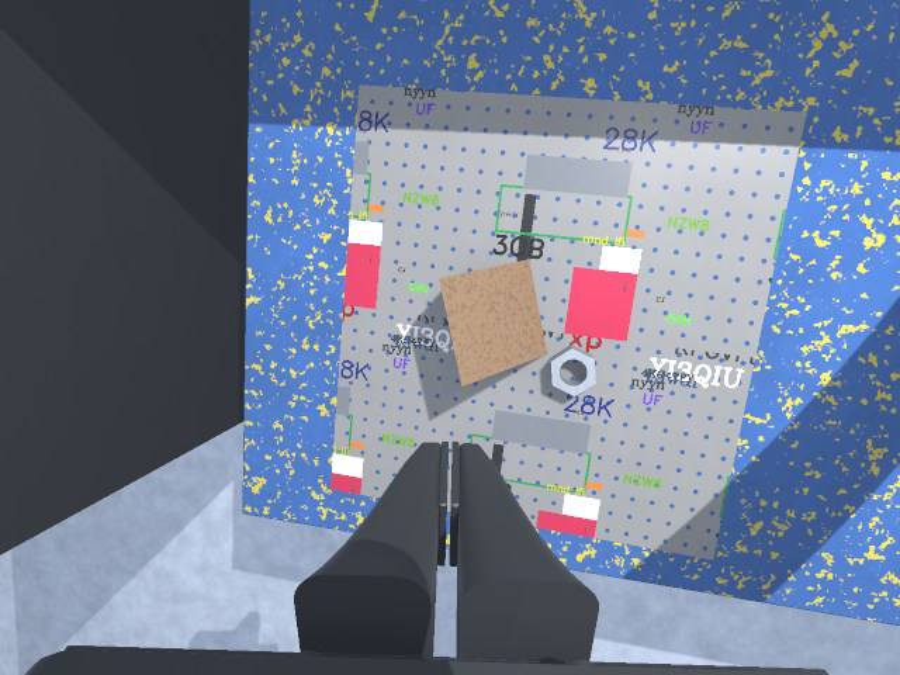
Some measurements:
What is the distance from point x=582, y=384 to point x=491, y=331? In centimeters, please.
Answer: roughly 9.9 centimetres
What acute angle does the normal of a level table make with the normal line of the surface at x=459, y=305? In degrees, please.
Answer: roughly 49 degrees
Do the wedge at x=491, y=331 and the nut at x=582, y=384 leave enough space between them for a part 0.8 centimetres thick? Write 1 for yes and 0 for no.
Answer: 0
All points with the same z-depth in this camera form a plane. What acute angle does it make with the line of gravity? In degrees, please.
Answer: roughly 77 degrees
